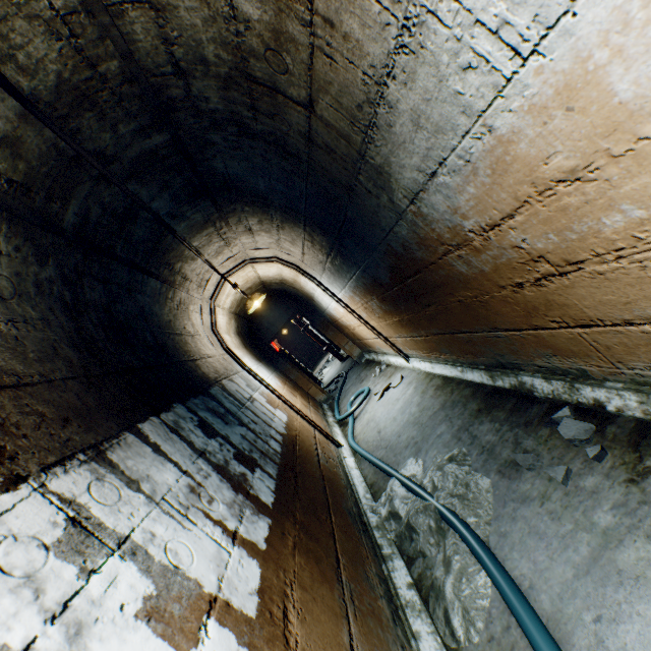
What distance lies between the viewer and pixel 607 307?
1.32m

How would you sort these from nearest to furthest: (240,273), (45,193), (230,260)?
(45,193)
(230,260)
(240,273)

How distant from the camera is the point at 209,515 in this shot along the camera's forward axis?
1371 mm

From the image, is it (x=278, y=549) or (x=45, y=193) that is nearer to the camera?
(x=278, y=549)

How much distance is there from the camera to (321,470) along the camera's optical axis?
10.3ft

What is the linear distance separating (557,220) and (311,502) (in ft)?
7.13

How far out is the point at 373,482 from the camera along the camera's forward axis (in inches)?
138

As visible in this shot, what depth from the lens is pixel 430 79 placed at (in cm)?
104

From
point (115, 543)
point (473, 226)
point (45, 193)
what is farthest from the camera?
point (45, 193)

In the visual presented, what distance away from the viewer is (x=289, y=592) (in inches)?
51.9

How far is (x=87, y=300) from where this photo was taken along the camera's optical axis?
197 cm

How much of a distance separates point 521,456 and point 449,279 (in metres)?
1.19

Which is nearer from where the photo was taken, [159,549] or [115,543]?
[115,543]

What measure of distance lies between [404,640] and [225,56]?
291 centimetres

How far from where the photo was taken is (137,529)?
1.05 metres

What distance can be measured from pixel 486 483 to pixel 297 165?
2456 mm

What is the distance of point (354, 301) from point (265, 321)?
4358 millimetres

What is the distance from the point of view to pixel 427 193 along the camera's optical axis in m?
1.50

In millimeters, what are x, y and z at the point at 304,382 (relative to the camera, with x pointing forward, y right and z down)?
(8273, -530, 1461)

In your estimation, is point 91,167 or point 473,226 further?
point 91,167

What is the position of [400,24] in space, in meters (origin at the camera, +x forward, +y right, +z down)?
(0.96, 0.22, -0.89)

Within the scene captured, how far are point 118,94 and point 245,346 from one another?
5.46m

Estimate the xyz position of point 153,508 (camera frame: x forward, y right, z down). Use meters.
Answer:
(1.18, -0.63, 0.66)
